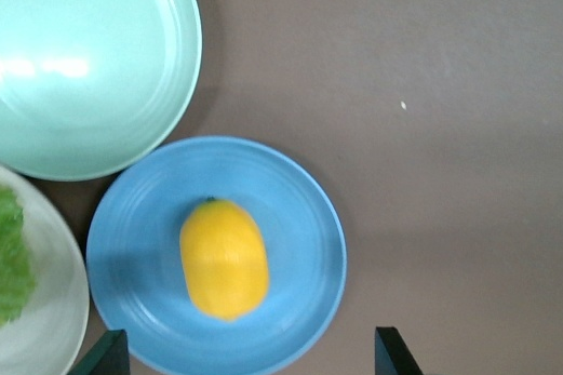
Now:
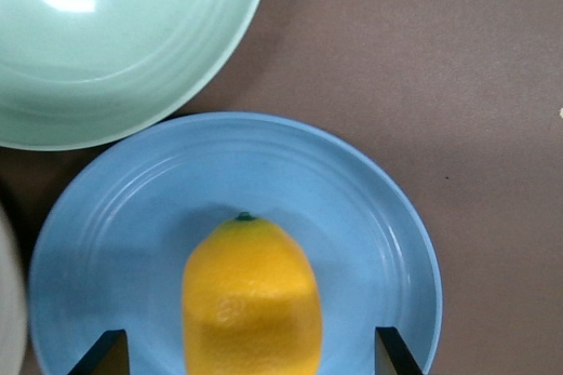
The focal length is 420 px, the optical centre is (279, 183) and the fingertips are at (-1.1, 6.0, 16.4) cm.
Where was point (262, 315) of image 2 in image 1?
[227, 252]
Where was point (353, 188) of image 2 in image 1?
[278, 173]
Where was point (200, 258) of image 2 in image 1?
[187, 226]
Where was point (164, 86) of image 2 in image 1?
[151, 129]
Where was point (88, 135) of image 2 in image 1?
[108, 166]
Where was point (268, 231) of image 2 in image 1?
[225, 204]
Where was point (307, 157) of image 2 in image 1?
[247, 158]
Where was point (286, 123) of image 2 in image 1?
[230, 141]
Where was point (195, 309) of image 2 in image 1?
[188, 255]
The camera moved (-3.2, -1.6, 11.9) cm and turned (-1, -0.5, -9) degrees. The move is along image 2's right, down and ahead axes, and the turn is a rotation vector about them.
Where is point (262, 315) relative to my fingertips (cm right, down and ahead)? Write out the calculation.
Same point in image 1: (227, 252)
Lens distortion: small
With the camera's turn undone = (227, 252) rotated by (1, 0.5, 9) degrees = (221, 236)
Disparity in y = 236 - 315 = -79 px
Pixels from centre = 236 - 183 = 53 px
Depth = (focal length * move down - pixels from centre * move ahead) / disparity = (420 * (-1.6) - 53 * 11.9) / (-79) = (-672 - 630.7) / (-79) = -1302.7 / (-79) = 16.5 cm
Right of the camera = (x - centre x) * depth / focal length = (262 - 279) * 16.5 / 420 = -0.7 cm
Down from the camera = (y - centre y) * depth / focal length = (315 - 183) * 16.5 / 420 = 5.2 cm
Offset = (right, down, depth) - fingertips = (-0.7, 5.2, 16.5) - (-1.1, 6.0, 16.4) = (0.4, -0.8, 0.1) cm
Between the fingers? yes
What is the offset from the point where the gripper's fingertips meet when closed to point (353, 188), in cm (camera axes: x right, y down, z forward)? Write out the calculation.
Same point in image 1: (278, 173)
Lens distortion: small
With the camera's turn undone = (278, 173) rotated by (1, 0.5, 9) degrees = (284, 166)
Disparity in x = 284 - 353 = -69 px
Pixels from centre = 284 - 279 = 5 px
Depth = (focal length * move right - pixels from centre * move ahead) / disparity = (420 * (-3.2) - 5 * 11.9) / (-69) = (-1344 - 59.5) / (-69) = -1403.5 / (-69) = 20.3 cm
Right of the camera = (x - centre x) * depth / focal length = (353 - 279) * 20.3 / 420 = 3.6 cm
Down from the camera = (y - centre y) * depth / focal length = (188 - 183) * 20.3 / 420 = 0.2 cm
Offset = (right, down, depth) - fingertips = (3.6, 0.2, 20.3) - (-1.1, 6.0, 16.4) = (4.7, -5.8, 3.9) cm
Between the fingers? no
